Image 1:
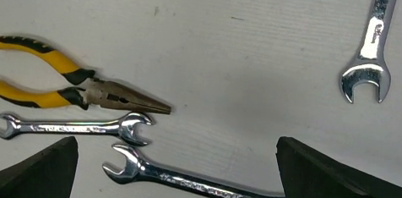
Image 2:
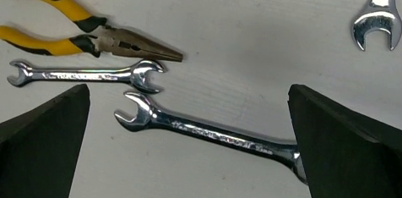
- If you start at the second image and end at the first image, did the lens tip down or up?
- Up
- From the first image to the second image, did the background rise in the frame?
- Yes
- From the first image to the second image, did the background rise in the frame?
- Yes
